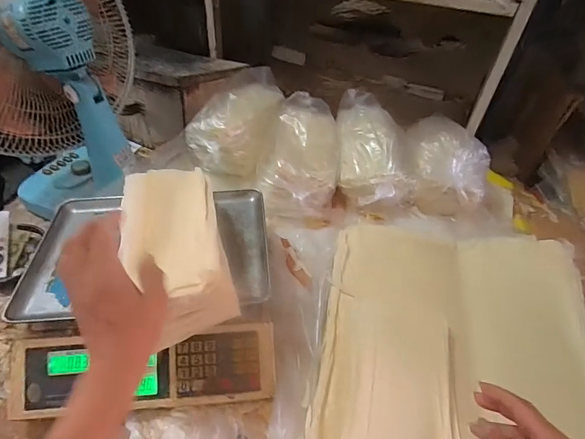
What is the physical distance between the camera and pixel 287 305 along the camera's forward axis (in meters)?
0.568

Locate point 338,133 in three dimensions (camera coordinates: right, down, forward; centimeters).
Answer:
(10.4, -19.5, 81.9)

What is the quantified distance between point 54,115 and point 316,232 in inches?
22.18

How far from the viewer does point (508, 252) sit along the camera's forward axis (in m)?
0.626

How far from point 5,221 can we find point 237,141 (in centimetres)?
47.1

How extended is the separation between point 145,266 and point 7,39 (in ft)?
1.593

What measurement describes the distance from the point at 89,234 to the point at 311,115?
2.076ft

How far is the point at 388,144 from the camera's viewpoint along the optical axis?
72.1 cm

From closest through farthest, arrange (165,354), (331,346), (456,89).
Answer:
(165,354)
(331,346)
(456,89)

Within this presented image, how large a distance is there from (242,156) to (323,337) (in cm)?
43.2

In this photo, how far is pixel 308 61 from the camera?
138.5cm

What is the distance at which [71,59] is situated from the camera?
54.2cm

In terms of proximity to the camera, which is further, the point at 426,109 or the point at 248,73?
the point at 426,109

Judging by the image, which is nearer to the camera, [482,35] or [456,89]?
[482,35]

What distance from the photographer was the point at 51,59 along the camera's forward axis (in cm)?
53.4

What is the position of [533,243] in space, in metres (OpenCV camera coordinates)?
(0.402, 0.041, 0.610)

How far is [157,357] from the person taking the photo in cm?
46.1

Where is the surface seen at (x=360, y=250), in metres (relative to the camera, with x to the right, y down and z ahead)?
(0.121, 0.055, 0.642)

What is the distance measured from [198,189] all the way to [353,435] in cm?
37.0

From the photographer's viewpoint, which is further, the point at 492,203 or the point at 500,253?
the point at 492,203

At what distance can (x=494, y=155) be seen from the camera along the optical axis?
107.4 centimetres

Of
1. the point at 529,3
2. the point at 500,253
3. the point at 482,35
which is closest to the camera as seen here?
the point at 500,253

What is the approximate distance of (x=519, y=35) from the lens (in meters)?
0.731
